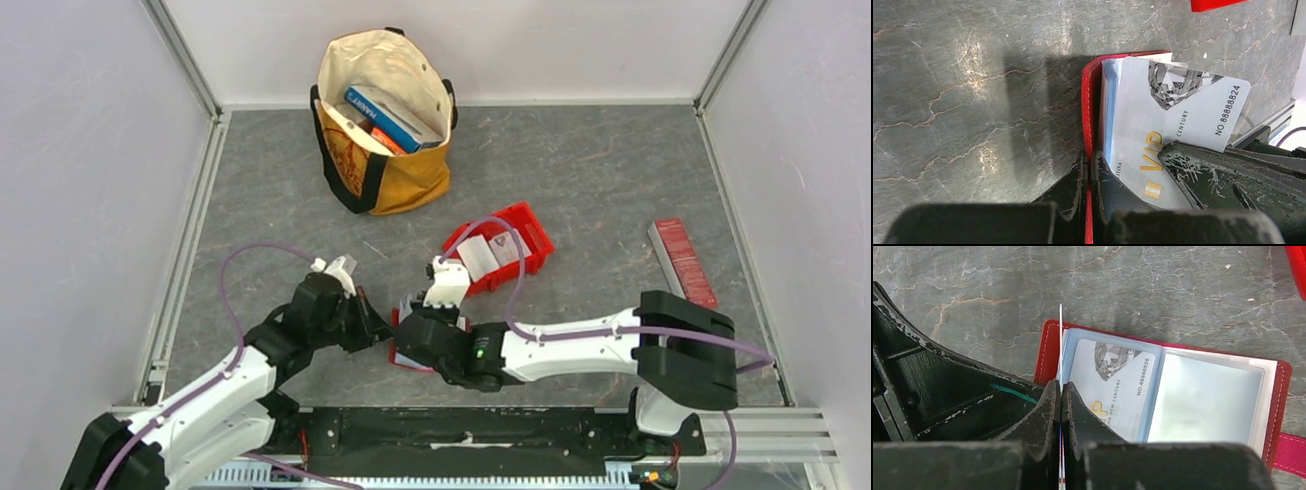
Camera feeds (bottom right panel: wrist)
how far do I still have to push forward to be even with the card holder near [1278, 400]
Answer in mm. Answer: 8
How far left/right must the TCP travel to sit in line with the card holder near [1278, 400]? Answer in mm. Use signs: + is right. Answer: 129
